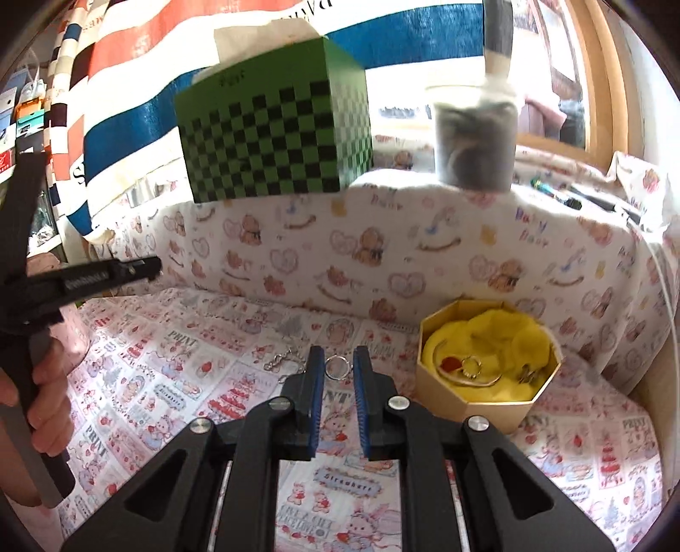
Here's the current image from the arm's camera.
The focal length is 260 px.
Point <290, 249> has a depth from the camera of 265 mm.
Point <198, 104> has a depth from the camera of 175 mm.
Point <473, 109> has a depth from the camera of 151 mm.
